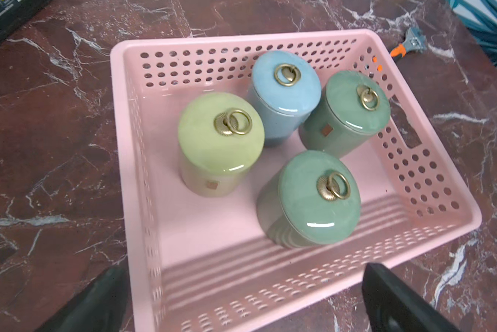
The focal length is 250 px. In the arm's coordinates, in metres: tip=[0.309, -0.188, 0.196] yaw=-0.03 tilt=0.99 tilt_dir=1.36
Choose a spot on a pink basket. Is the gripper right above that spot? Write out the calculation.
Pink basket: pixel (216, 282)
Spot straight below the gripper: (198, 276)
Gap right in the picture ~ 0.019 m
Gap up in the picture ~ -0.005 m
Picture right, in the arm's axes = (cos(yaw), sin(yaw)) = (cos(-0.03), sin(-0.03)) = (1.000, -0.030)
Picture up, in the arm's axes = (-sin(yaw), cos(yaw)) = (0.030, 1.000)
Move = gap right * picture right + gap up * picture up = 0.019 * (1.000, -0.030) + (-0.005) * (0.030, 1.000) = (0.019, -0.006) m
New position = tip + move = (0.309, -0.188) + (0.019, -0.006) = (0.328, -0.194) m
Distance to move = sqrt(0.019**2 + (-0.006)**2) = 0.01992 m
Lined up (within 0.02 m)? 0.01992 < 0.02, so yes
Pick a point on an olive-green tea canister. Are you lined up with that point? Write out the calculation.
Olive-green tea canister: pixel (221, 133)
Spot straight below the gripper: (198, 276)
Gap right in the picture ~ 0.003 m
Gap up in the picture ~ 0.101 m
Picture right, in the arm's axes = (cos(yaw), sin(yaw)) = (cos(-0.03), sin(-0.03)) = (1.000, -0.030)
Picture up, in the arm's axes = (-sin(yaw), cos(yaw)) = (0.030, 1.000)
Move = gap right * picture right + gap up * picture up = 0.003 * (1.000, -0.030) + 0.101 * (0.030, 1.000) = (0.006, 0.101) m
New position = tip + move = (0.309, -0.188) + (0.006, 0.101) = (0.315, -0.087) m
Distance to move = sqrt(0.006**2 + 0.101**2) = 0.101 m
Lined up (within 0.02 m)? 0.101 >= 0.02, so no
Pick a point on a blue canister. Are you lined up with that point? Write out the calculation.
Blue canister: pixel (286, 88)
Spot straight below the gripper: (198, 276)
Gap right in the picture ~ 0.067 m
Gap up in the picture ~ 0.157 m
Picture right, in the arm's axes = (cos(yaw), sin(yaw)) = (cos(-0.03), sin(-0.03)) = (1.000, -0.030)
Picture up, in the arm's axes = (-sin(yaw), cos(yaw)) = (0.030, 1.000)
Move = gap right * picture right + gap up * picture up = 0.067 * (1.000, -0.030) + 0.157 * (0.030, 1.000) = (0.072, 0.155) m
New position = tip + move = (0.309, -0.188) + (0.072, 0.155) = (0.381, -0.033) m
Distance to move = sqrt(0.072**2 + 0.155**2) = 0.171 m
Lined up (within 0.02 m)? 0.171 >= 0.02, so no
